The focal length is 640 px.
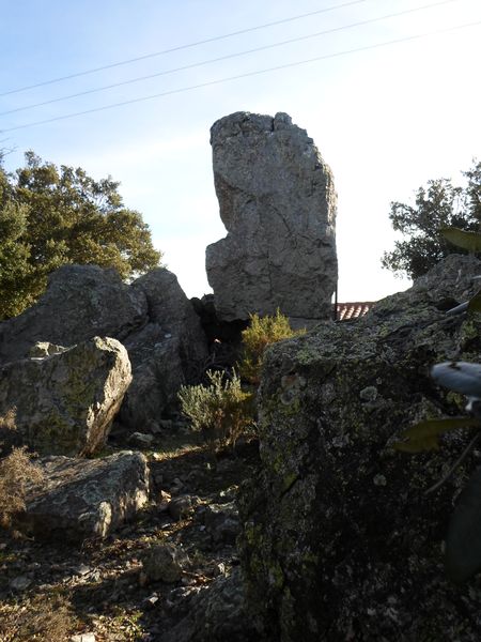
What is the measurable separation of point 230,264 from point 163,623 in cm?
822

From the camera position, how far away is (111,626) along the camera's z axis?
2863 millimetres

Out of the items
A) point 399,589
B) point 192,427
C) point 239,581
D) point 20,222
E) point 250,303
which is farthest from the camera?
point 20,222

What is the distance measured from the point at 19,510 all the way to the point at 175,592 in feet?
5.10

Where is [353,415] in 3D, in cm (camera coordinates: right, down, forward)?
(35, 29, 197)

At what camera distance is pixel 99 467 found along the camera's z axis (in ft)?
15.3

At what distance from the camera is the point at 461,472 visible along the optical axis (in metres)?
1.72

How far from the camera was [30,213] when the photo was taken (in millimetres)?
20406

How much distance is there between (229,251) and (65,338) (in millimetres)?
3136

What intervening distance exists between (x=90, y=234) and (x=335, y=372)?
20865 mm

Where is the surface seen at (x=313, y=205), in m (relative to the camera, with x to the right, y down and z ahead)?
(1.21, -1.89, 10.58)

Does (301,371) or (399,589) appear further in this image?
(301,371)

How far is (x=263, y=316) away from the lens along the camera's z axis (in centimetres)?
1052

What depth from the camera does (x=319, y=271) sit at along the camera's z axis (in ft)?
34.4

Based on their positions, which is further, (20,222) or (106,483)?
(20,222)

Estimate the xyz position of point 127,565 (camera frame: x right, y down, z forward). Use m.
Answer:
(-0.65, 1.40, 3.68)

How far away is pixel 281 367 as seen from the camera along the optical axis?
2244mm

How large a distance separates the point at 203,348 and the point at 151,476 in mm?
4980

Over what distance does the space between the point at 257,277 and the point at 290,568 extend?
29.2 feet

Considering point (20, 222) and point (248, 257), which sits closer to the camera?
point (248, 257)

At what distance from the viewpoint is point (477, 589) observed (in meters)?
1.55

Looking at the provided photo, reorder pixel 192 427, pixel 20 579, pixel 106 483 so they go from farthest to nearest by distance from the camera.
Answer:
pixel 192 427 → pixel 106 483 → pixel 20 579

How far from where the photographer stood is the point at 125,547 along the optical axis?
3.95 m
